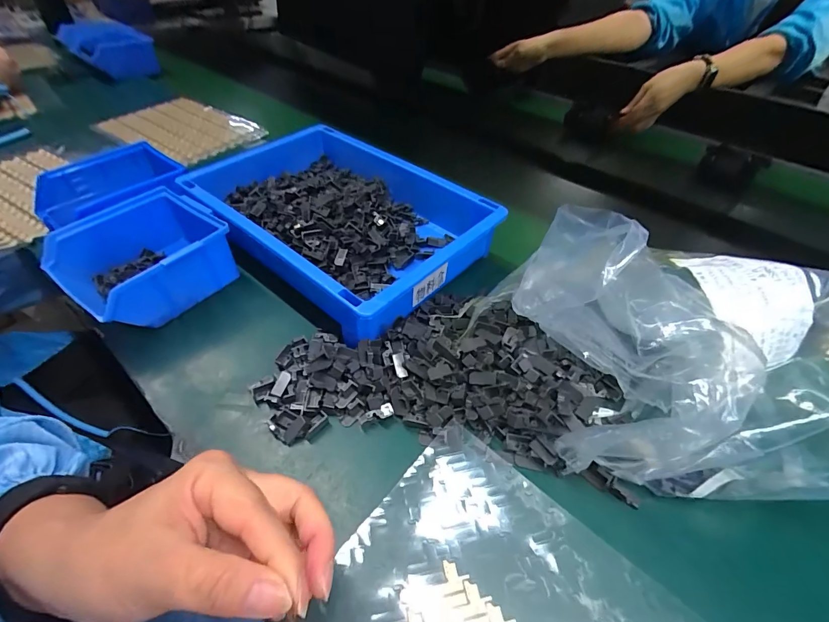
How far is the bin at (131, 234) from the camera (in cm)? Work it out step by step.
Edge pixels: (65, 293), (228, 226)
Physical size ≈ 17.4 cm
Size in the image = √((228 − 65)² + (293 − 226)²) = 176 px
Focal length ≈ 390 px
Depth = focal length × physical size ÷ size in the image = 390 × 17.4 ÷ 176 = 38.6 cm
